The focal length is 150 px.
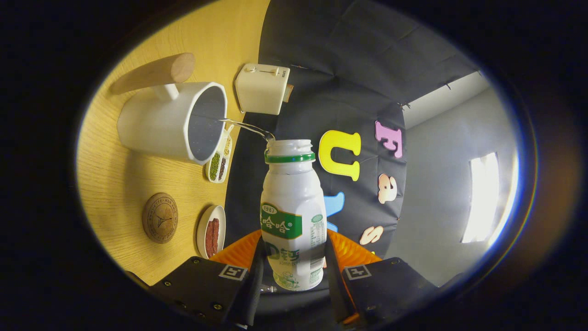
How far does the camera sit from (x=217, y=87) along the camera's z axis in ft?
0.361

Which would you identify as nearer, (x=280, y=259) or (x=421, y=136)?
(x=280, y=259)

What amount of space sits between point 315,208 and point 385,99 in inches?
69.61

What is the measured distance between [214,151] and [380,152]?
3.950 feet

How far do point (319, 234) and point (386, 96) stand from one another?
1843 millimetres

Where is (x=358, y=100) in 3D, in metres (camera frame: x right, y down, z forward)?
(0.528, -0.713, 1.112)

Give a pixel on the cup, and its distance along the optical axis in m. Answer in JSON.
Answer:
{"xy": [177, 122], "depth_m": 0.073}

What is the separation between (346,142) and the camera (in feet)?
3.227

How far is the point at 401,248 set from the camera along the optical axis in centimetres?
166.0

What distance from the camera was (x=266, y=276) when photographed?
736 mm

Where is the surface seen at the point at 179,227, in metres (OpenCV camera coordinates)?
(-0.241, 0.130, 0.214)

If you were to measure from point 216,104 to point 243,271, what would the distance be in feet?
0.595

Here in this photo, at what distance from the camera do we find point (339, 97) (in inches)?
41.20

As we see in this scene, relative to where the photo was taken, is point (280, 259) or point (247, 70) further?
point (247, 70)

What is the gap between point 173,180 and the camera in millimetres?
206

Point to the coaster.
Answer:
(160, 217)

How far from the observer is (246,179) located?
2.502ft

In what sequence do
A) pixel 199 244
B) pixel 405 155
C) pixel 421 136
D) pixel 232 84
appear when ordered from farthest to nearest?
pixel 421 136 > pixel 405 155 > pixel 232 84 > pixel 199 244

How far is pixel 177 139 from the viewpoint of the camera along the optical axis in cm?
7.8

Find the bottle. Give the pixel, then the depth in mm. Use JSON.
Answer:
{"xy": [293, 211], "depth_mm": 93}
